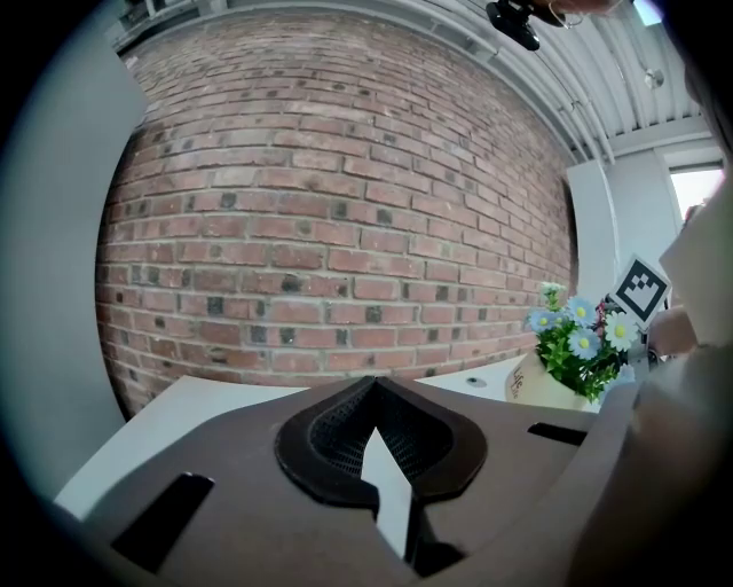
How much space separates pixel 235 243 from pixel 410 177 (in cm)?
45.1

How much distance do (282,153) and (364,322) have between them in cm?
44.7

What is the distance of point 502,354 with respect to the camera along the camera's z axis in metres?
0.557

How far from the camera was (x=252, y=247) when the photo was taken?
0.319 meters

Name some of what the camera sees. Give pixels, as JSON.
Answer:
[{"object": "cream pot", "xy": [544, 385]}]

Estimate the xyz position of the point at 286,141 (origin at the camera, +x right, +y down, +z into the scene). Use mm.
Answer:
(-200, -360, 312)

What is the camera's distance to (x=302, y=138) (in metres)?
0.320

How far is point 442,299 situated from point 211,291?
56.5 cm

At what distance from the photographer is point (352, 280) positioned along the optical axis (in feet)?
1.264

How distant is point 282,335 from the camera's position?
35.0 cm

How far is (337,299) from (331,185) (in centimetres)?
26.2

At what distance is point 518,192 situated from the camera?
0.536 metres

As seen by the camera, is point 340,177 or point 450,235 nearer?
point 340,177

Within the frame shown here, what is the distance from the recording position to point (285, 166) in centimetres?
32.0

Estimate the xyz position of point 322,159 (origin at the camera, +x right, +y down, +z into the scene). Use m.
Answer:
(-0.113, -0.311, 0.340)

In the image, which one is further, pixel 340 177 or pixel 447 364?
pixel 447 364

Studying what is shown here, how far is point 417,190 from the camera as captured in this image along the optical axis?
0.410 meters

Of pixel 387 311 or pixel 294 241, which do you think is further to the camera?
pixel 387 311
